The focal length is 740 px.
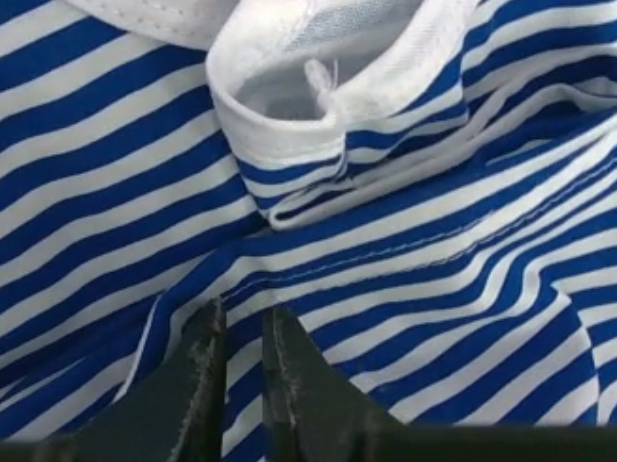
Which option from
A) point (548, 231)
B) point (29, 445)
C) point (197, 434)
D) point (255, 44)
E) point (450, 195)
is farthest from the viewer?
point (548, 231)

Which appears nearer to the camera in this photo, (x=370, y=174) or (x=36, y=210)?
(x=36, y=210)

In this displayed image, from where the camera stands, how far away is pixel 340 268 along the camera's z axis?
15.4cm

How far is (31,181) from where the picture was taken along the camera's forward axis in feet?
0.42

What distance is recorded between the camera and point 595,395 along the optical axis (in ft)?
0.58

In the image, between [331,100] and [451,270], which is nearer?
[331,100]

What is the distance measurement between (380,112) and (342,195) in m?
0.02

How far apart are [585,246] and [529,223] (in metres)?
0.02

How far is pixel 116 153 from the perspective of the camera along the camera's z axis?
0.13 metres

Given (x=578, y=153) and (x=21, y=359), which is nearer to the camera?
(x=21, y=359)

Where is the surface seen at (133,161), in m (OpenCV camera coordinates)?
(-0.032, -0.013, 0.133)

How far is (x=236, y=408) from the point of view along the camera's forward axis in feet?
0.50

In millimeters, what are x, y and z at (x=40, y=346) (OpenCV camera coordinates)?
(-51, 22, 139)

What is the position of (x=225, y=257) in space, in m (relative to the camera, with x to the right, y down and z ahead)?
(-0.016, 0.005, 0.143)

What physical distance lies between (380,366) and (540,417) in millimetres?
38

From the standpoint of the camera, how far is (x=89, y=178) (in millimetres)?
131

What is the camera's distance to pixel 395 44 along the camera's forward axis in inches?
5.35

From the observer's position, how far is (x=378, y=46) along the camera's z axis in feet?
0.46

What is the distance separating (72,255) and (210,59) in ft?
0.15

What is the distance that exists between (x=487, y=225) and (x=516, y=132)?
0.067ft

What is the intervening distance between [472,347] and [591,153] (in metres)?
0.05

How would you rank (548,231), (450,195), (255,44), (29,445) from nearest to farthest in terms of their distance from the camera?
(29,445), (255,44), (450,195), (548,231)

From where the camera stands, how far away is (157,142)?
5.24 inches
